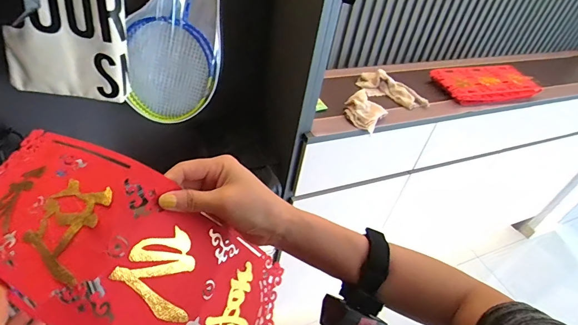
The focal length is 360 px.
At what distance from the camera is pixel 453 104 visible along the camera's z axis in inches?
39.03

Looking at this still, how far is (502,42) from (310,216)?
1550 mm

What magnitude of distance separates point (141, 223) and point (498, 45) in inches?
65.95

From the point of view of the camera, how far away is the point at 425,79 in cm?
108.4

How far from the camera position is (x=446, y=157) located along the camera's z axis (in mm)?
1102

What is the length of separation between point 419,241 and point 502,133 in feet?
3.595

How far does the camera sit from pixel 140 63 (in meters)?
0.781

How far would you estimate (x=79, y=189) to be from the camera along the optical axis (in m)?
0.312

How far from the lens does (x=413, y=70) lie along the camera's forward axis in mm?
1093

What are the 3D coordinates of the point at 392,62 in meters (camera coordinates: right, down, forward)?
(0.341, -0.328, 1.177)

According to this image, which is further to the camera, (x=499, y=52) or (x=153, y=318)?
(x=499, y=52)

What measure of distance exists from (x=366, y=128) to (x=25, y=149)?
0.657 meters

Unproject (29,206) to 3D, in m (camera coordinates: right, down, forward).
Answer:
(-0.232, 0.040, 0.320)

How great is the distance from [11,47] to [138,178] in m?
0.579

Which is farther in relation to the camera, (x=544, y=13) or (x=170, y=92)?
(x=544, y=13)

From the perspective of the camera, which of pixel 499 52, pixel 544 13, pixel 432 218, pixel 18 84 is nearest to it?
pixel 18 84

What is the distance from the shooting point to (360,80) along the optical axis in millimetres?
1000

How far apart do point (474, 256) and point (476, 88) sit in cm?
134.4

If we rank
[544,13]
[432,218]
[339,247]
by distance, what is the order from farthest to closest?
1. [432,218]
2. [544,13]
3. [339,247]

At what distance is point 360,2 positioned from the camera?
91.6cm

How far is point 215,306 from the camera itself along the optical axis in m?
0.356

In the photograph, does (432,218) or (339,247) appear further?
(432,218)

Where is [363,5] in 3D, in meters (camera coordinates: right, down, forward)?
(0.192, -0.404, 0.924)
